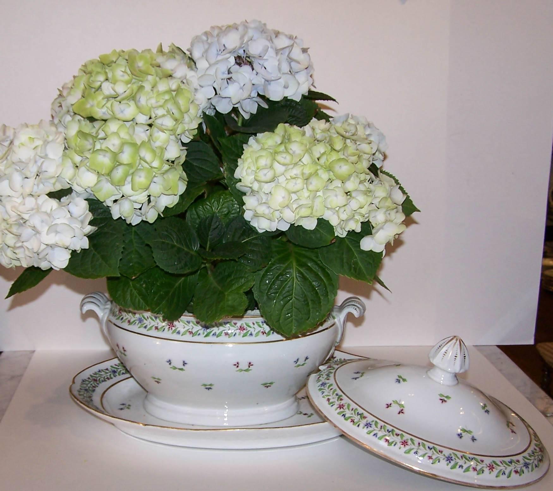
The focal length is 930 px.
What's the spatial distance between pixel x=495, y=251 and the tureen pedestal foot @ x=220, y=414, in millimeters?
594 mm
farther from camera: pixel x=421, y=24 or pixel x=313, y=157?
pixel x=421, y=24
Looking at this photo, is pixel x=495, y=251 or the cream hydrangea bloom @ x=130, y=128 farther from where the picture was taken?
pixel x=495, y=251
Give the depth of the tureen lid @ x=430, y=419 relative to the camera. (Unit: millimeters)
1039 mm
